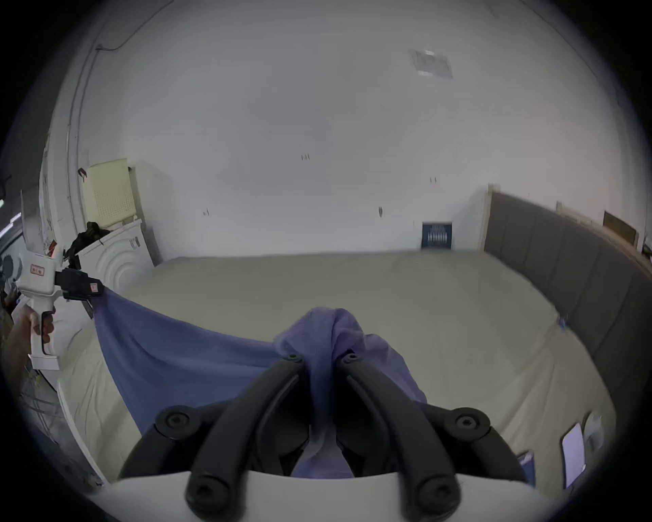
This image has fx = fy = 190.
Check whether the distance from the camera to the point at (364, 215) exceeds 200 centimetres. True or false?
False.
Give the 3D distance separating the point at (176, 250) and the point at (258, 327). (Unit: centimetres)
113.8 centimetres.
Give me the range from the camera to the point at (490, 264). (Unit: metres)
0.642 metres.
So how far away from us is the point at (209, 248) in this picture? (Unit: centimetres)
108.9 centimetres.
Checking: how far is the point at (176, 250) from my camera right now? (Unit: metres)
1.136 metres.
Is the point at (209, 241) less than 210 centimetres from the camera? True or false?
True.
